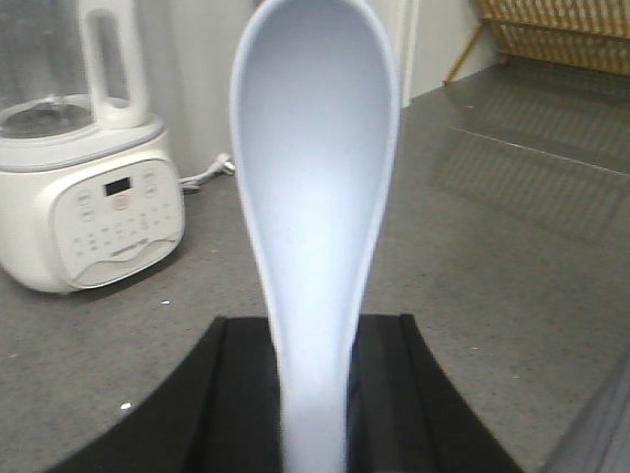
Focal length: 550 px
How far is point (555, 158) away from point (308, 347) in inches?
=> ~38.0 in
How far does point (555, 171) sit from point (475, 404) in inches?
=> ~21.8 in
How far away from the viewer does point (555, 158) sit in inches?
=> ~37.7 in
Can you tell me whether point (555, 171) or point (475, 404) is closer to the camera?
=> point (475, 404)
